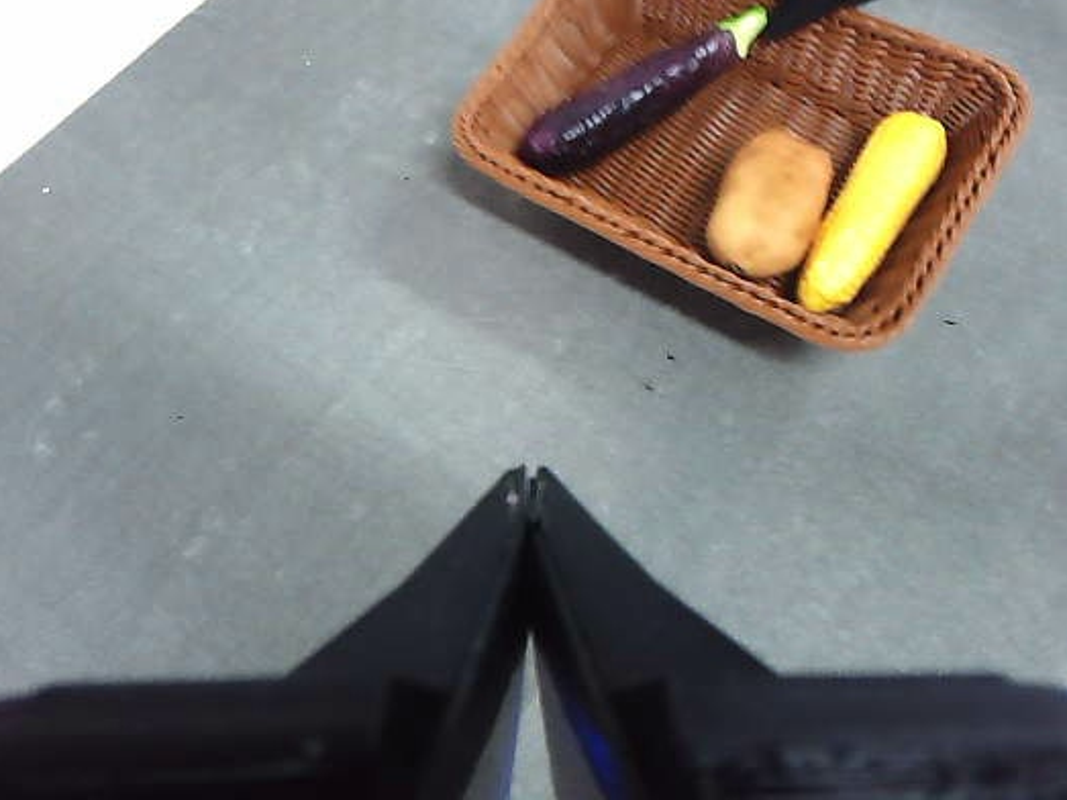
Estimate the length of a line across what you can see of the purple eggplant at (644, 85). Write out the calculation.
Real size ≈ 4.0 cm
Edge pixels: (631, 64), (664, 117)
Apparent size = √((664 - 631)² + (117 - 64)²) = 62 px
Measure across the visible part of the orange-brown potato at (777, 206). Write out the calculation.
Real size ≈ 6.2 cm
Edge pixels: (719, 185), (818, 222)
Apparent size = √((818 - 719)² + (222 - 185)²) = 106 px
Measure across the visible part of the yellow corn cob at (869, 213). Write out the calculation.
Real size ≈ 4.1 cm
Edge pixels: (836, 194), (899, 231)
Apparent size = √((899 - 836)² + (231 - 194)²) = 73 px
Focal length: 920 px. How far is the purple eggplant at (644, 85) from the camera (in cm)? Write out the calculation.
Distance = focal length · real size / apparent size = 920 · 4.0 / 62 = 59.4 cm
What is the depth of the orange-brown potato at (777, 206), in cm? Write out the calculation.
Distance = focal length · real size / apparent size = 920 · 6.2 / 106 = 53.8 cm
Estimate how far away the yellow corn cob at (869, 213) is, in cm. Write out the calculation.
Distance = focal length · real size / apparent size = 920 · 4.1 / 73 = 51.7 cm
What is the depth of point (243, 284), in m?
0.64
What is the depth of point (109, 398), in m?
0.60
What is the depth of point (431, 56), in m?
0.75
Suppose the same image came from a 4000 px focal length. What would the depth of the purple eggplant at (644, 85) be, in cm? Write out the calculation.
Distance = focal length · real size / apparent size = 4000 · 4.0 / 62 = 258.1 cm
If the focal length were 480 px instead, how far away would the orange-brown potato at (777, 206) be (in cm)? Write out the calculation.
Distance = focal length · real size / apparent size = 480 · 6.2 / 106 = 28.1 cm
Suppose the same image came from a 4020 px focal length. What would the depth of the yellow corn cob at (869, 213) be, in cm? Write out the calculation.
Distance = focal length · real size / apparent size = 4020 · 4.1 / 73 = 225.8 cm
